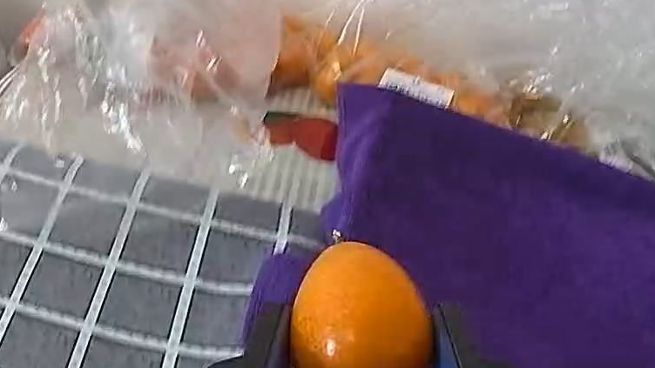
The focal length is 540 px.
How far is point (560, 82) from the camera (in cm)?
44.1
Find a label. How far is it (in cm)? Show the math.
Position in the image: (400, 82)
Edges: (383, 76), (452, 99)
Apparent size = sqrt((452 - 383)^2 + (99 - 76)^2) = 73 px
True size: about 5.6 cm
Depth = focal length * true size / apparent size = 540 * 5.6 / 73 = 41.4 cm
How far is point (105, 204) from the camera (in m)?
0.273
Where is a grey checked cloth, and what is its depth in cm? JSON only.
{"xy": [8, 293], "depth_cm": 21.9}
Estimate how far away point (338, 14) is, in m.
0.412
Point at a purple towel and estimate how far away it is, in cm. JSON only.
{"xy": [631, 301], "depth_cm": 31.9}
